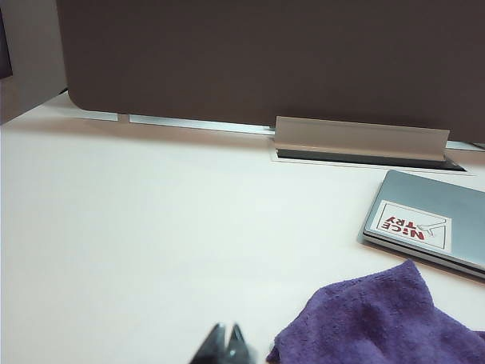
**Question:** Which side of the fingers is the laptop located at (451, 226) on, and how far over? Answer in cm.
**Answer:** 24.7 centimeters to the right

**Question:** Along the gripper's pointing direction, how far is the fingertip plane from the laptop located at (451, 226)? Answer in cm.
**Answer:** 32.3 centimeters

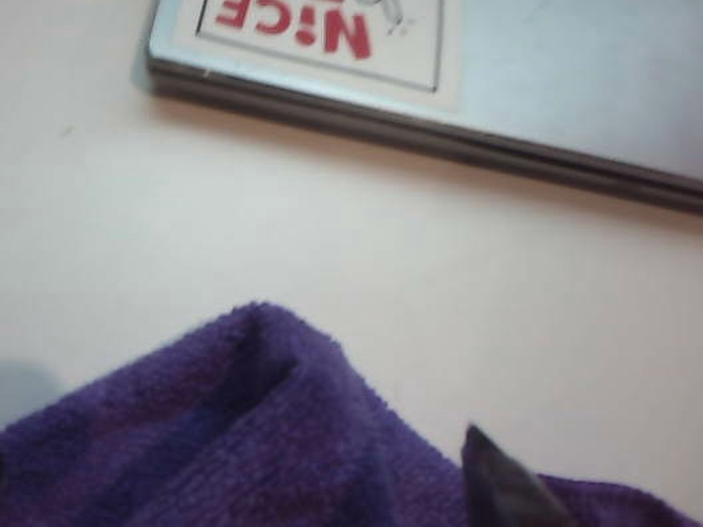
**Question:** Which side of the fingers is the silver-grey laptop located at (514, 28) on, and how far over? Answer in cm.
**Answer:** 8.5 centimeters to the right

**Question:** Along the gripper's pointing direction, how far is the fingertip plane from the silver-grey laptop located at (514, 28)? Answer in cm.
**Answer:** 14.8 centimeters

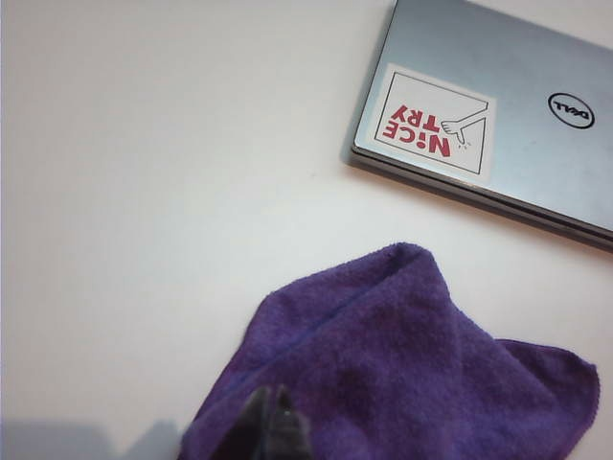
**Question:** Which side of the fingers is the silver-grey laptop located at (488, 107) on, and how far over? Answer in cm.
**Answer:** 14.1 centimeters to the right

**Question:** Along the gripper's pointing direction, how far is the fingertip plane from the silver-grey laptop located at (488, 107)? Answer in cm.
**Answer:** 27.9 centimeters

